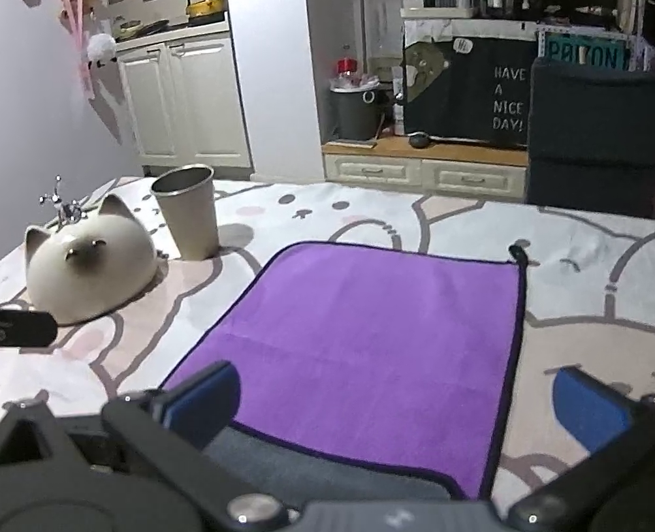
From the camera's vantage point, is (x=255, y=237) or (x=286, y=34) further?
(x=286, y=34)

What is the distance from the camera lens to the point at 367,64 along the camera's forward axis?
248.6 centimetres

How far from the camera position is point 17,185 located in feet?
3.289

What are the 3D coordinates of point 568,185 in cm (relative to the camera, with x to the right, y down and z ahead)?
(62.8, -21.5, 115.2)

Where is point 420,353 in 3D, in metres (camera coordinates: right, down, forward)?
(0.083, 0.079, 0.427)

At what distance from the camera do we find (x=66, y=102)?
3.581ft

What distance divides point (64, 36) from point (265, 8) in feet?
4.205

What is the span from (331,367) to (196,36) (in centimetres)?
240.9

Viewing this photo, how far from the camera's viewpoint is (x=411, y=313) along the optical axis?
47.2cm

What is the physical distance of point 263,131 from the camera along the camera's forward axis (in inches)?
97.42

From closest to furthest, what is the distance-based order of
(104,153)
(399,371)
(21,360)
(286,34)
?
(399,371) → (21,360) → (104,153) → (286,34)

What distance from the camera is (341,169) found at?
2.414 m

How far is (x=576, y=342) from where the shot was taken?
0.406 metres

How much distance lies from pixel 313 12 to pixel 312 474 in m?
2.181

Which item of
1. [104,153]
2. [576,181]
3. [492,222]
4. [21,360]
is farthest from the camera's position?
[104,153]

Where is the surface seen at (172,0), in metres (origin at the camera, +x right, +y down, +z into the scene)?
(-1.075, -1.702, 2.728)

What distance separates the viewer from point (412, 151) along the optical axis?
2235 millimetres

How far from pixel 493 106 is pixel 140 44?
2000 millimetres

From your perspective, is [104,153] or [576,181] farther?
[104,153]

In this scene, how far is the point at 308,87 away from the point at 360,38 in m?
0.490

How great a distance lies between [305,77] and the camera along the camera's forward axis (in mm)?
2207

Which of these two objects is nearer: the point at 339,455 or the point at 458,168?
the point at 339,455

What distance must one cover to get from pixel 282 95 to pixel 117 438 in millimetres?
2397
